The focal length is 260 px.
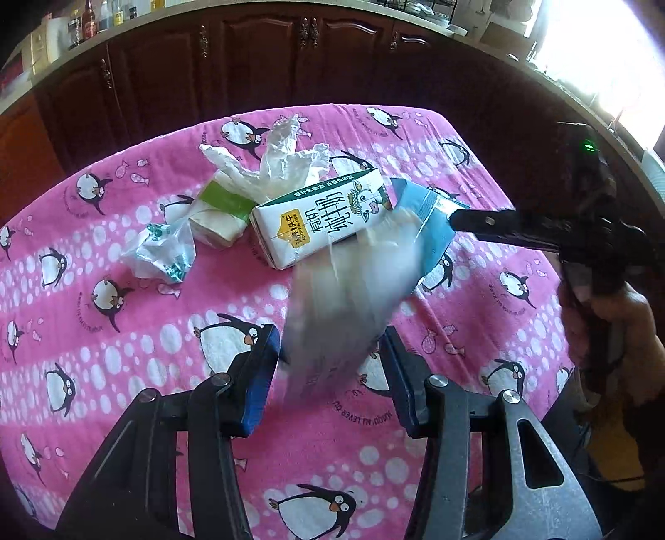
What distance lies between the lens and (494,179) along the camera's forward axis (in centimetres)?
105.5

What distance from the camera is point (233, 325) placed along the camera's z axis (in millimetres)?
180

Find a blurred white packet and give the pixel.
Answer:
(341, 291)

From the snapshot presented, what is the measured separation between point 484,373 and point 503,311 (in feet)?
0.24

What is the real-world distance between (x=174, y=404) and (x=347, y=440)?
12.4 centimetres

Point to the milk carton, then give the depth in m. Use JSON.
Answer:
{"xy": [320, 216], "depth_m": 0.193}

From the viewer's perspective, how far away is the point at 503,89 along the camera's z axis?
2.489ft

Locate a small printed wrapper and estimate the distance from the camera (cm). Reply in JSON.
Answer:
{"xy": [162, 254], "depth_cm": 17.0}

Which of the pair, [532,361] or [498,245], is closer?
[532,361]

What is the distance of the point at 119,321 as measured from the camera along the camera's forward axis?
161mm

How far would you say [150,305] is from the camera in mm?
174

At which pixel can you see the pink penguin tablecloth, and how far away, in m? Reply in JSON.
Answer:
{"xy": [125, 332], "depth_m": 0.158}

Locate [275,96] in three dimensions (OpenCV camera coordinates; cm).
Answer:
(-23.9, -78.1, 92.9)

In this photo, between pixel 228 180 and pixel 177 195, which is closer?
pixel 228 180

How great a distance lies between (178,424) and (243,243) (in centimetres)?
17.5

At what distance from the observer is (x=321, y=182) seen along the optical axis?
0.659ft

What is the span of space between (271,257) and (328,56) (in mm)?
1138

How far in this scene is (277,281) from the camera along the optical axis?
8.03 inches

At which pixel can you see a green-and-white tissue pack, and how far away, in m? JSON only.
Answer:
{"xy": [216, 216], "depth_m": 0.202}

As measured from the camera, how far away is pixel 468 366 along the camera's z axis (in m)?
0.18

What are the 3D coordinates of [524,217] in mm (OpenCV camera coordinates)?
(126, -36, 128)

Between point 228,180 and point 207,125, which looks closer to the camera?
point 228,180
